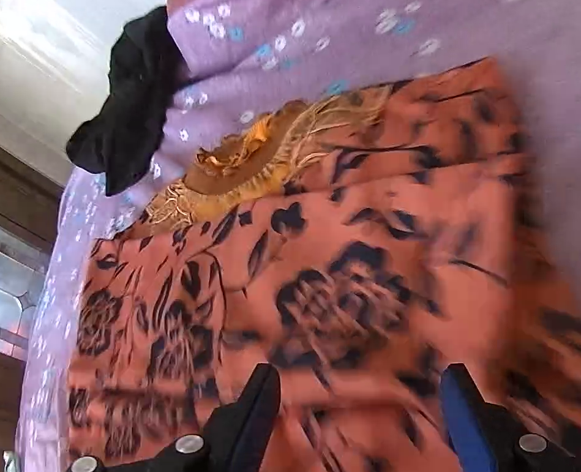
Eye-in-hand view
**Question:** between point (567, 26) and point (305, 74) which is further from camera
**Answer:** Point (305, 74).

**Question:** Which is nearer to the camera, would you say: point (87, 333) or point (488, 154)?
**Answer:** Point (488, 154).

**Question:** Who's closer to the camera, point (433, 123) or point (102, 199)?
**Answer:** Point (433, 123).

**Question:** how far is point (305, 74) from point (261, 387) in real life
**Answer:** ~339 millimeters.

